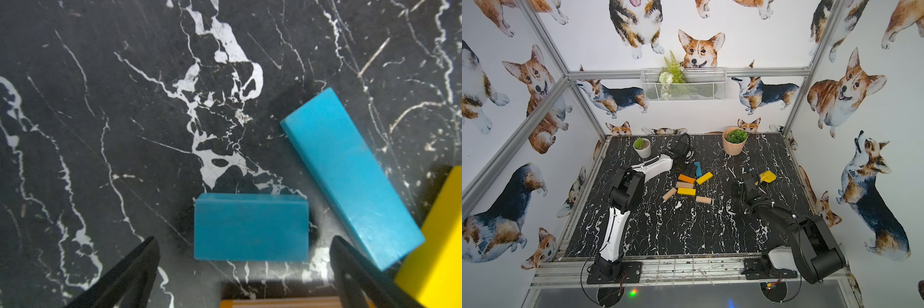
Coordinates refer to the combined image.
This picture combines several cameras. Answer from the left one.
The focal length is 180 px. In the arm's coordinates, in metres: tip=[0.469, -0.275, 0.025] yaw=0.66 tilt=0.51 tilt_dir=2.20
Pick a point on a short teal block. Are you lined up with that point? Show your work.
Short teal block: at (251, 227)
Where the gripper would land: (246, 245)
Gap right in the image ≈ 0.002 m
Gap up in the image ≈ 0.011 m
Image right, in the arm's axes = (cos(yaw), sin(yaw)) = (cos(0.66), sin(0.66)) = (0.790, 0.613)
Image up, in the arm's axes = (-sin(yaw), cos(yaw)) = (-0.613, 0.790)
Move = gap right × image right + gap up × image up = 0.002 × (0.790, 0.613) + 0.011 × (-0.613, 0.790) = (-0.005, 0.010) m
Goal = tip + move = (0.469, -0.275) + (-0.005, 0.010) = (0.464, -0.265) m
Distance to move = √((-0.005)² + 0.010²) = 0.011 m
Lined up (within 0.02 m)? 0.011 < 0.02, so yes
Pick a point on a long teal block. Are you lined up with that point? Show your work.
Long teal block: at (351, 175)
Where the gripper would land: (246, 245)
Gap right in the image ≈ 0.053 m
Gap up in the image ≈ 0.035 m
Image right, in the arm's axes = (cos(yaw), sin(yaw)) = (cos(0.66), sin(0.66)) = (0.790, 0.613)
Image up, in the arm's axes = (-sin(yaw), cos(yaw)) = (-0.613, 0.790)
Move = gap right × image right + gap up × image up = 0.053 × (0.790, 0.613) + 0.035 × (-0.613, 0.790) = (0.020, 0.060) m
Goal = tip + move = (0.469, -0.275) + (0.020, 0.060) = (0.489, -0.215) m
Distance to move = √(0.020² + 0.060²) = 0.063 m
Lined up (within 0.02 m)? 0.063 ≥ 0.02, so no
